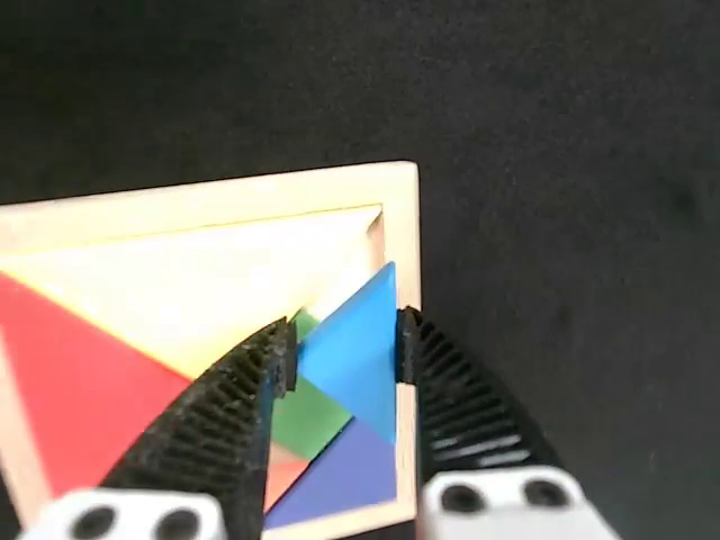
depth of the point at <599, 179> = 17 centimeters
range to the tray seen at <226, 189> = 14 centimeters
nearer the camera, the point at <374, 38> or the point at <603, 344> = the point at <374, 38>
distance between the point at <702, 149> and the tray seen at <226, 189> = 16 centimeters
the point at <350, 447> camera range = 17 centimeters
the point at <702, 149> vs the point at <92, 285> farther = the point at <702, 149>
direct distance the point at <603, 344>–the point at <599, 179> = 6 centimeters
